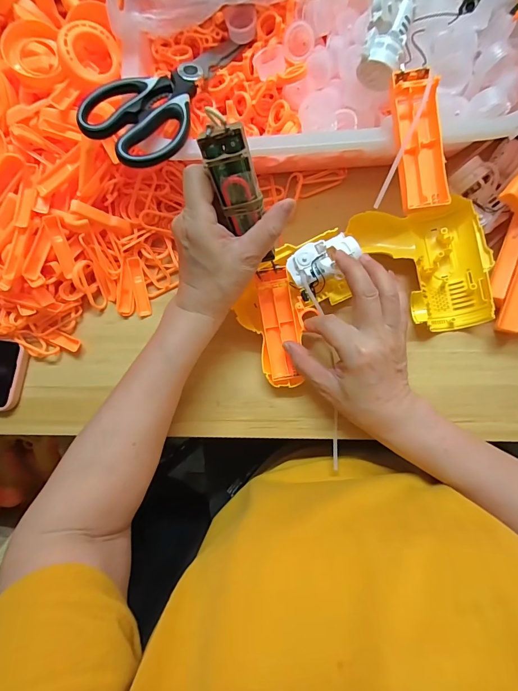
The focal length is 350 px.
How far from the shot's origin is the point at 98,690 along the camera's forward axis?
0.549 feet

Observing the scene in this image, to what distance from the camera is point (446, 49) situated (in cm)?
28.9

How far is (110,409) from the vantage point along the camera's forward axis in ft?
0.929

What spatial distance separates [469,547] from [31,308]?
43.0cm

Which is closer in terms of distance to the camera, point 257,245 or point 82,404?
point 257,245

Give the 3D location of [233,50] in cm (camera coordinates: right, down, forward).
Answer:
(-2.5, -29.2, 34.5)

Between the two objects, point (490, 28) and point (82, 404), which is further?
point (82, 404)

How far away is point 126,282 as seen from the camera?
1.245ft

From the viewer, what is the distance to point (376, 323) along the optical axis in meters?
0.292

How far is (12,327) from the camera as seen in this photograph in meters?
0.374

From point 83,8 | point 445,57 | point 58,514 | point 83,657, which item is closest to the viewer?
point 83,657

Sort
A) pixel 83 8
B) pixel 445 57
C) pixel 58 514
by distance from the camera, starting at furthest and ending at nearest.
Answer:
pixel 83 8, pixel 445 57, pixel 58 514

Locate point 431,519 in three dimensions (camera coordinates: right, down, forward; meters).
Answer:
(0.122, 0.123, 0.247)

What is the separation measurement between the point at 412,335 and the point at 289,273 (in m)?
0.143

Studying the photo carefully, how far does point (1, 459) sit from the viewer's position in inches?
27.97

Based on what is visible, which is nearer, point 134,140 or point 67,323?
point 134,140

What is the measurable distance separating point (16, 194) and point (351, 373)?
1.181 ft

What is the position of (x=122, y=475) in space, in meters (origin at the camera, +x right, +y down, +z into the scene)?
(-0.106, 0.101, 0.270)

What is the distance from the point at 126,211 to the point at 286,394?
0.852ft

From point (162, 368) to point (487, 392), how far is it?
30.8 centimetres

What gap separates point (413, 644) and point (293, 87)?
421mm

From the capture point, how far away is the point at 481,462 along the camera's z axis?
28.4 centimetres

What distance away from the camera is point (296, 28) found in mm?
323
